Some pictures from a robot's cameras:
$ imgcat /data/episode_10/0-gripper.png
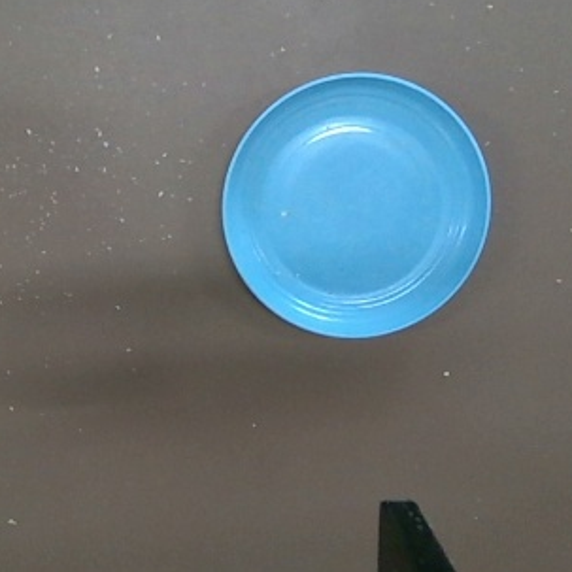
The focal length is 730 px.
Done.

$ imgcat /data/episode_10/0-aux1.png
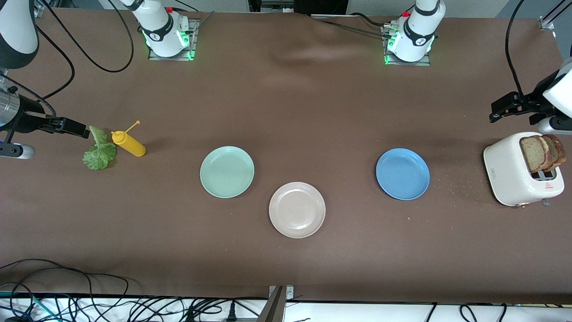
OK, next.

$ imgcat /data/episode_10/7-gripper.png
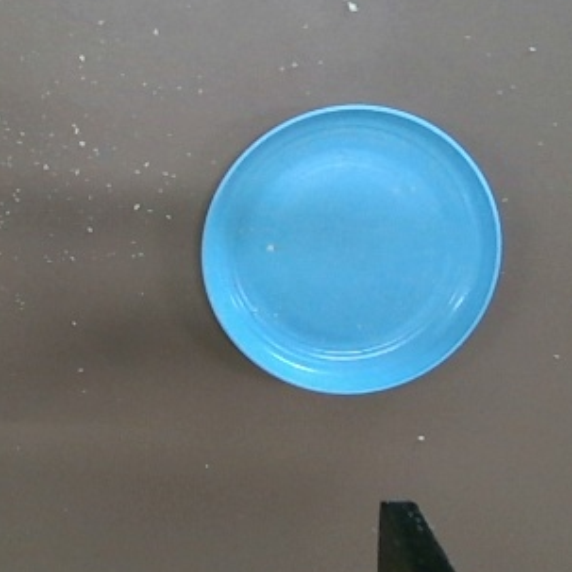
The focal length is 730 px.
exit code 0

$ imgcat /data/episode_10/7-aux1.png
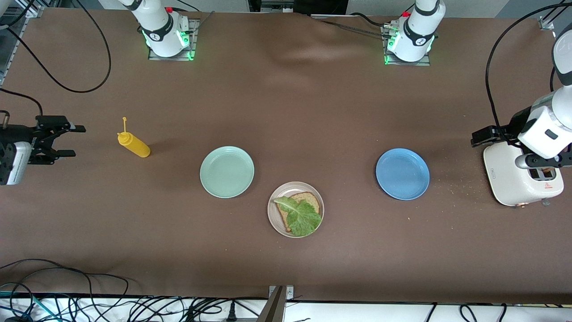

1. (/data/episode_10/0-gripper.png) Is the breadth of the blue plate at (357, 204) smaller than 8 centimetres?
Nope
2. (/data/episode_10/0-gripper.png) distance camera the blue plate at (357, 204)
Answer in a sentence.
That's 55.8 centimetres.
